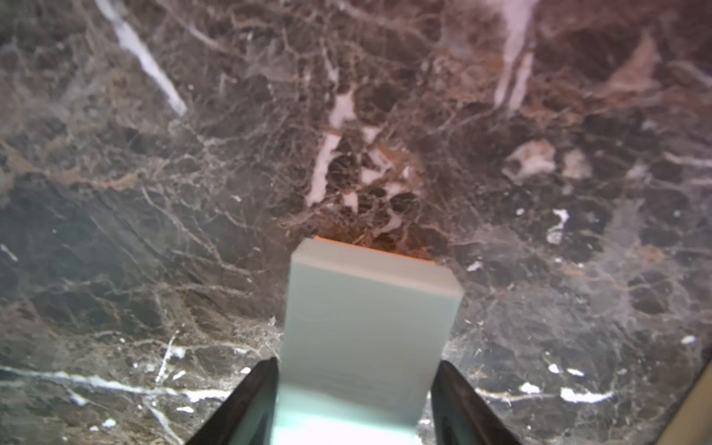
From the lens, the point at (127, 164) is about 9.7 centimetres away.
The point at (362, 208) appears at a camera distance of 9.5 centimetres.
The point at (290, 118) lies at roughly 8.8 centimetres from the camera.
